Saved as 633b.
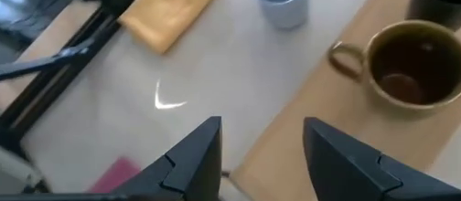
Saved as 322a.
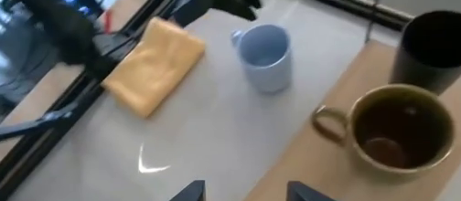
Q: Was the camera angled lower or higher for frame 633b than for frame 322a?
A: lower
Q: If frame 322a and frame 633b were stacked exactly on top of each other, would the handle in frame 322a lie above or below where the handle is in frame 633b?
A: below
